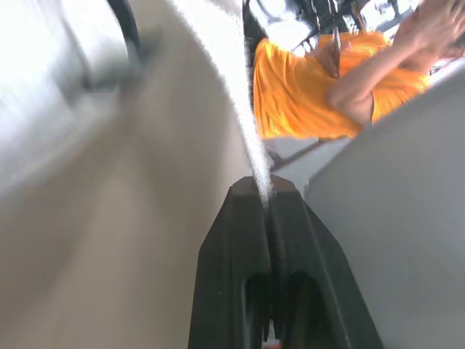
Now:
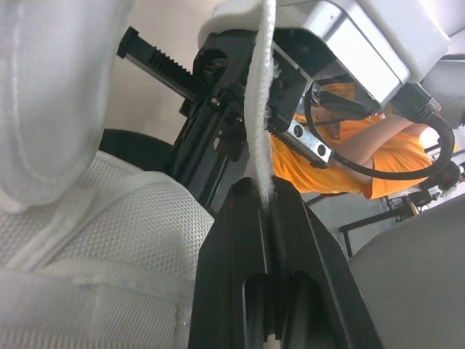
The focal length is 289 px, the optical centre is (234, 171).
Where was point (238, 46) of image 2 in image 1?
out of view
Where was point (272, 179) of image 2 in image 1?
on the gripper
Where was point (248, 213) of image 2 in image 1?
on the gripper
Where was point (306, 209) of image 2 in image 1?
on the gripper
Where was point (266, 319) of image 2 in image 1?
on the gripper
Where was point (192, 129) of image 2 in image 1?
out of view
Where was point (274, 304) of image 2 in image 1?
on the gripper
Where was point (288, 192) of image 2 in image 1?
on the gripper
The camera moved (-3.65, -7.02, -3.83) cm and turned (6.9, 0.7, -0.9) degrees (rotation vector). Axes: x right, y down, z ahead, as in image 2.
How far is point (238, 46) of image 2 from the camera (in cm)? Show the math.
Match in image 1: out of view, so can't triangulate
Estimated depth ≈ 11.8 cm
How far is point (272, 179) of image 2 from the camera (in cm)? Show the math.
Match in image 1: it moves with the camera, so can't triangulate
Estimated depth ≈ 8.0 cm
